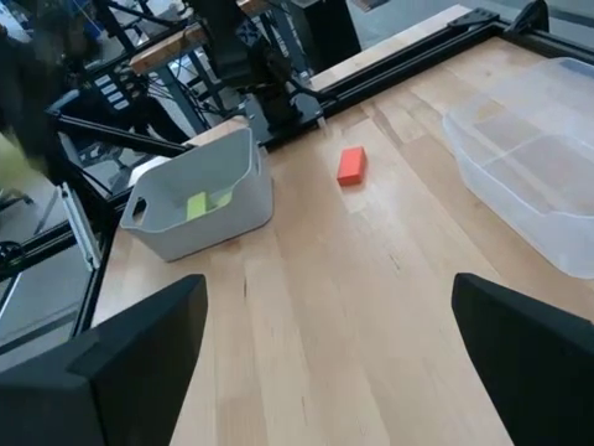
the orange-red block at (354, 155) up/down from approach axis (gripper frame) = 5 cm down.
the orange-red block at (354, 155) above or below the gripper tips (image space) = Above.
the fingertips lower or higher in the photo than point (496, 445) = Higher.
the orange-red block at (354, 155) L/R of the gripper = Right.
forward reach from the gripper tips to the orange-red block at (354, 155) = 44 cm.
